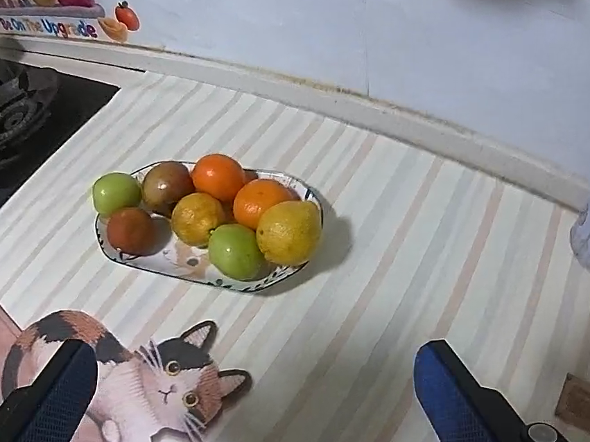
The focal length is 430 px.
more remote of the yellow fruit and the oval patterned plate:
The oval patterned plate.
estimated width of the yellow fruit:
0.06 meters.
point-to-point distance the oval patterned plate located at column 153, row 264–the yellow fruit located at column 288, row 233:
0.17 meters.
